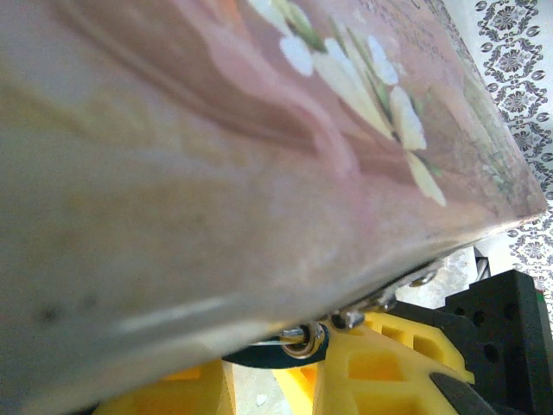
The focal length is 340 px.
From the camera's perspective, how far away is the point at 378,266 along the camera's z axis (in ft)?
0.236

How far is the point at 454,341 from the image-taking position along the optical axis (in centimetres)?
11.8

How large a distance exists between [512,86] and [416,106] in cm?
52.2

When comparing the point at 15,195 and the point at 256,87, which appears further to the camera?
the point at 256,87

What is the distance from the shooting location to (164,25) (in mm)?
64

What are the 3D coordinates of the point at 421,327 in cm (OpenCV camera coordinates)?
(5.4, 4.2, 12.0)

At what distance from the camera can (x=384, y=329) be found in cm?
12.2

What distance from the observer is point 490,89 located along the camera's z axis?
0.520 metres

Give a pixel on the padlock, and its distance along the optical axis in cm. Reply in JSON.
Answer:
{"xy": [304, 339], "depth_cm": 7.5}

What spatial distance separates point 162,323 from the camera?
49 mm

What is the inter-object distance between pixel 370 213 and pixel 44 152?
62 mm

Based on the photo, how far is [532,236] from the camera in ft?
1.774

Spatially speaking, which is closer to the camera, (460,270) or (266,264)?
(266,264)

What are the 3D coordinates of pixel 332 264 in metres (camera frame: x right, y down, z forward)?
(0.012, 0.011, 0.067)

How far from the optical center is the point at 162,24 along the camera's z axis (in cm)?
6.4

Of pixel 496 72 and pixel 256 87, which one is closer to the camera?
pixel 256 87

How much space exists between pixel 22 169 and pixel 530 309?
15.9 centimetres

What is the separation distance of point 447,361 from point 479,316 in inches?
1.56
